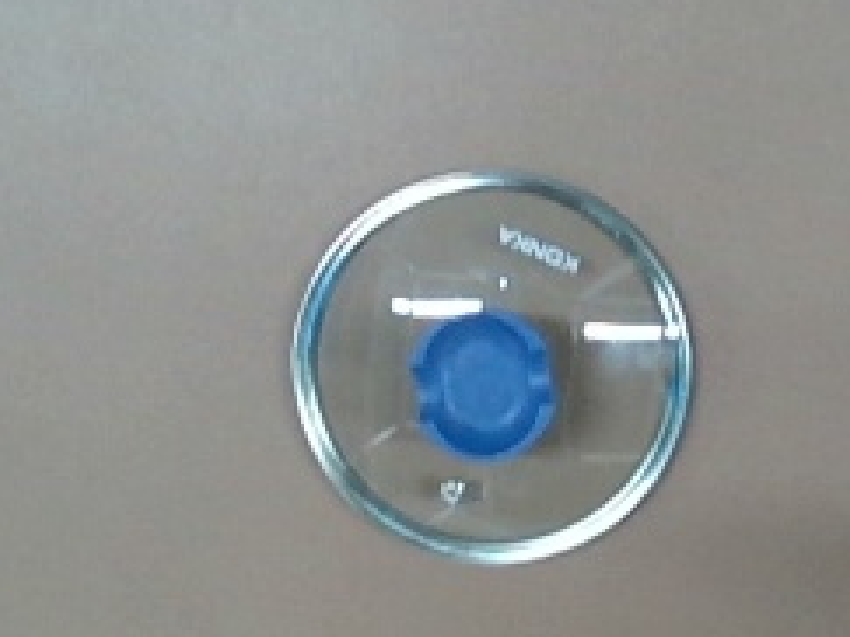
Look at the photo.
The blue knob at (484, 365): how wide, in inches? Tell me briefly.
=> The blue knob at (484, 365) measures 2.1 inches across.
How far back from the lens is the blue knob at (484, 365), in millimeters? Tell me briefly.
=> From the lens, the blue knob at (484, 365) is about 541 millimeters away.
